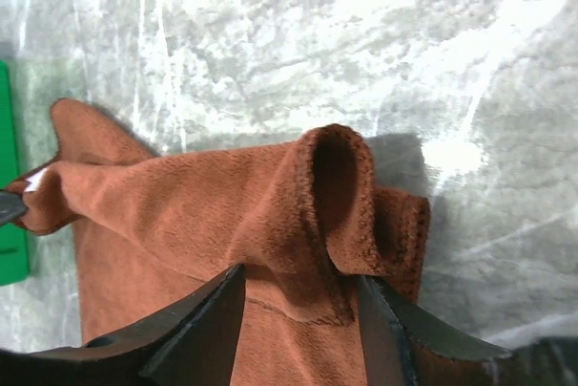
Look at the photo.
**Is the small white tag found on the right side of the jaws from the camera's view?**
no

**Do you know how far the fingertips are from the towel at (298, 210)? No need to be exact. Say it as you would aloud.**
three centimetres

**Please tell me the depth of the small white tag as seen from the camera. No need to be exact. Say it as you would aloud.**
twenty-six centimetres

